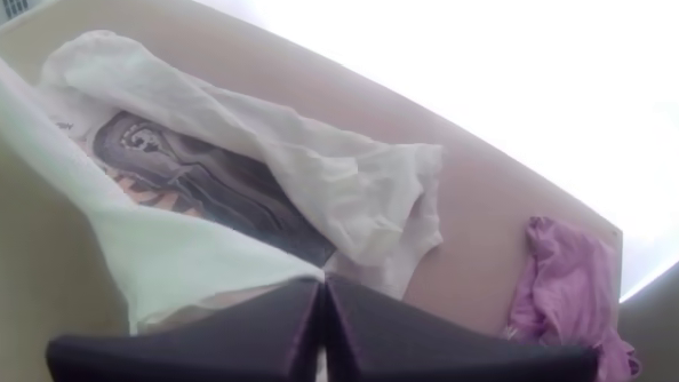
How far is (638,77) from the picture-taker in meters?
0.531

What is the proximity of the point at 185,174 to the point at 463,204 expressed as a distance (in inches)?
13.47

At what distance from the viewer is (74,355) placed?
35mm

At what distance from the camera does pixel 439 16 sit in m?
0.696

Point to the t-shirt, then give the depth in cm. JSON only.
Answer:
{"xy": [170, 261], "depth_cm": 17.1}

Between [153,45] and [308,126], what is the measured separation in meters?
0.344

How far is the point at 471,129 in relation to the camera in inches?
31.92

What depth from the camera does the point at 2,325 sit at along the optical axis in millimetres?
271

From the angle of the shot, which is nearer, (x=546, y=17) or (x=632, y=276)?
(x=546, y=17)

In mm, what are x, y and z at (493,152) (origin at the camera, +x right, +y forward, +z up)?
(236, 570, 58)

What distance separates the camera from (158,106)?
1.519ft

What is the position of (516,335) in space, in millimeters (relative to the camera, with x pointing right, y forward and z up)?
(183, 358, -150)

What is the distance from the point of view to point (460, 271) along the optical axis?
0.426 meters

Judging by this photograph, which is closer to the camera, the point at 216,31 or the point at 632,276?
the point at 216,31

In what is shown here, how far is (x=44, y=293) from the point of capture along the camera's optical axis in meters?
0.307

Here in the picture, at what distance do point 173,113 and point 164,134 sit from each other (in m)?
0.030

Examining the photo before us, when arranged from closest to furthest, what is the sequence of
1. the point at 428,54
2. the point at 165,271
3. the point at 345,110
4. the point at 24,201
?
the point at 165,271 < the point at 24,201 < the point at 345,110 < the point at 428,54

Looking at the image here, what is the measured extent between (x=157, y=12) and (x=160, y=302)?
69.9 cm
